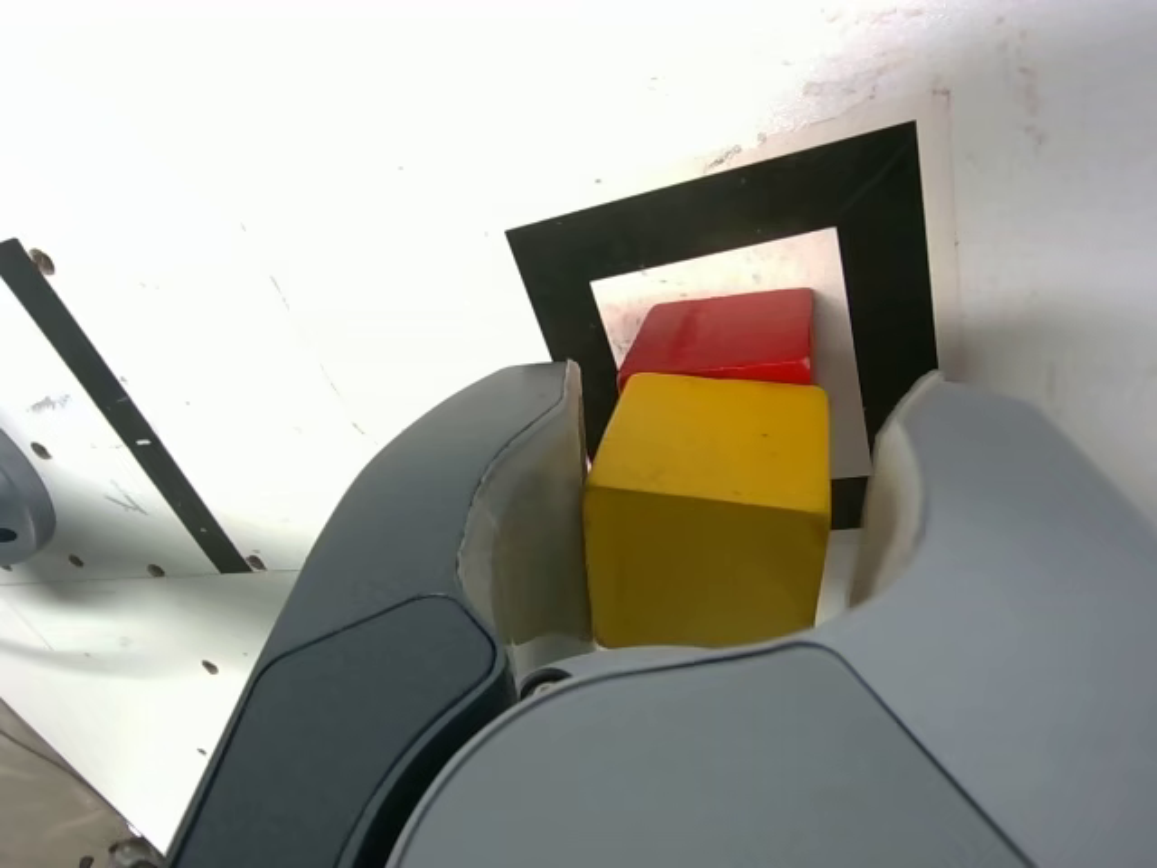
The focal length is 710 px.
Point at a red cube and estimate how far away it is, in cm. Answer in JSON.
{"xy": [725, 333], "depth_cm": 15.7}
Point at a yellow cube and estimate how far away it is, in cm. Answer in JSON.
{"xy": [705, 514], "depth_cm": 11.4}
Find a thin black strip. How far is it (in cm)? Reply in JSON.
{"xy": [111, 409], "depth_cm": 26.8}
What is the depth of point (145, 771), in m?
0.465
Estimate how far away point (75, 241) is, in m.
0.228
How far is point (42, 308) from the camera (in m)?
0.249
